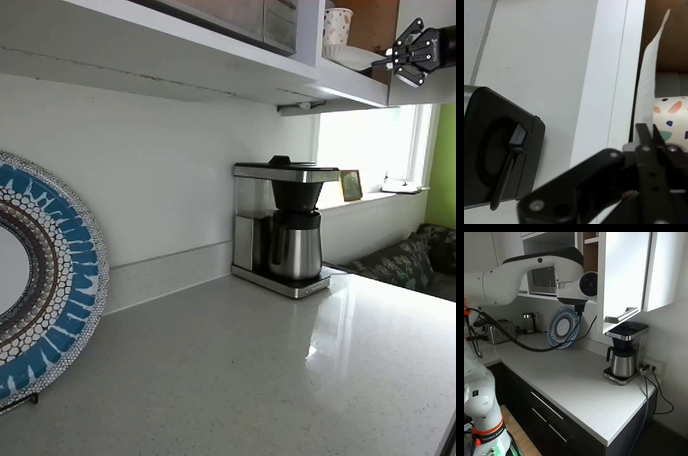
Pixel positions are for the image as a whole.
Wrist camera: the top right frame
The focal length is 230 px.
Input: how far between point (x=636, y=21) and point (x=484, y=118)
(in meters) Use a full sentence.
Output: In the real scene, point (x=636, y=21) and point (x=484, y=118) are separated by 0.249 m, point to point.
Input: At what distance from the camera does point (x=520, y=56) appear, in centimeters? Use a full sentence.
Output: The range from the camera to point (x=520, y=56) is 65.8 cm.
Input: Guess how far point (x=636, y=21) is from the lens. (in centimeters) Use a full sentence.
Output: From the viewpoint of this photo, point (x=636, y=21) is 22.7 cm away.
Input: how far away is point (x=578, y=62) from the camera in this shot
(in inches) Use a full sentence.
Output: The estimated depth of point (x=578, y=62) from the camera is 24.3 in.
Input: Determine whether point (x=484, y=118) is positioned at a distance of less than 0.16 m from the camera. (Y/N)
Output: N
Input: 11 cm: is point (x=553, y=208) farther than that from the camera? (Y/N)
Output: N
